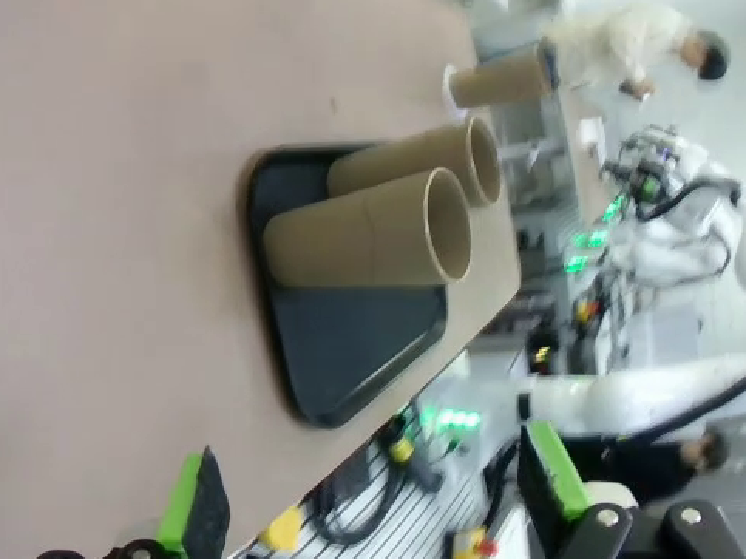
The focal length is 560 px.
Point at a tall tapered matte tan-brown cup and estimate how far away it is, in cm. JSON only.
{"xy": [397, 233], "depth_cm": 38.4}
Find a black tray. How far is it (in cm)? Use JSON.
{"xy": [342, 342], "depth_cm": 54.2}
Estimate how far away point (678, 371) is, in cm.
82.7
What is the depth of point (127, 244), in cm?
34.8
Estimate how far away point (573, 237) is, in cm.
261.0
